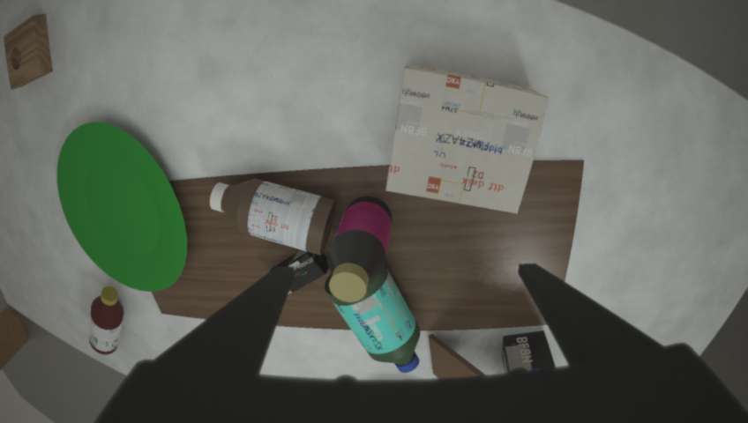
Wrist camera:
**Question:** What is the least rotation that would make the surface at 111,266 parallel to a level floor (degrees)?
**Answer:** 14 deg.

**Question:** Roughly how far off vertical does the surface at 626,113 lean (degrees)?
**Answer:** 90 deg.

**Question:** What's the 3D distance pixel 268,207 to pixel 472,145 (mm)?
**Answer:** 197 mm.

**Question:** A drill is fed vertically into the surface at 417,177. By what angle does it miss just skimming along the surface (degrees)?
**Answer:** 90 deg.

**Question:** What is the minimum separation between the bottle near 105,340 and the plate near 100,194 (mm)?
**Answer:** 26 mm.

